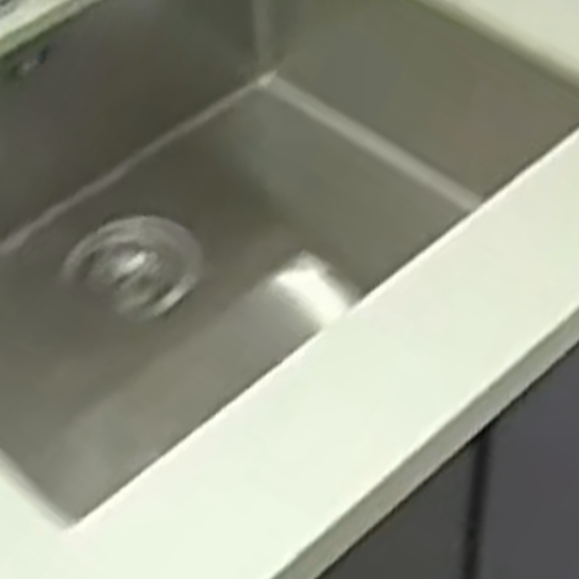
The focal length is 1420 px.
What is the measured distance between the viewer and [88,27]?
123.0cm

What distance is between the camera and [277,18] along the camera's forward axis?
1.40 metres

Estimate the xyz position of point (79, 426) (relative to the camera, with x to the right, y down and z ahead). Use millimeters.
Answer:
(-174, 113, 1181)

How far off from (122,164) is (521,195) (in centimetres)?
50.1

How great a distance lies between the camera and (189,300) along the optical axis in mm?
1276

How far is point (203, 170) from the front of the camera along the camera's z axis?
54.97 inches

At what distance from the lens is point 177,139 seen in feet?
4.57

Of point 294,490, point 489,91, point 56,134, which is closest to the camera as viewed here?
point 294,490

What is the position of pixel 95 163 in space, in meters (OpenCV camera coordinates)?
(-0.186, -0.121, 1.350)

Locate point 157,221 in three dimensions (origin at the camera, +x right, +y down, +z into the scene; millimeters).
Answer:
(-123, -63, 1322)

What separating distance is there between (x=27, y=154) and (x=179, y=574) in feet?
1.85

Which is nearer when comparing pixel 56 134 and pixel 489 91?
pixel 56 134

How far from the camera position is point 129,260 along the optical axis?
1.28 meters

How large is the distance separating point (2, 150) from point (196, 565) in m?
0.54

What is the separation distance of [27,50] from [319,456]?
51.4 centimetres

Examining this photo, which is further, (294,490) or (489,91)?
(489,91)

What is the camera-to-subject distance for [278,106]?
1.43 m

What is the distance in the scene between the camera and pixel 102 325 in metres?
1.24

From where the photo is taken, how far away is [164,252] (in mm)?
1297

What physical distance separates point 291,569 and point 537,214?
1.004 ft

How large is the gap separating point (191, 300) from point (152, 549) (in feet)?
1.54

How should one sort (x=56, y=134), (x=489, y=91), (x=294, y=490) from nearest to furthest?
(x=294, y=490)
(x=56, y=134)
(x=489, y=91)
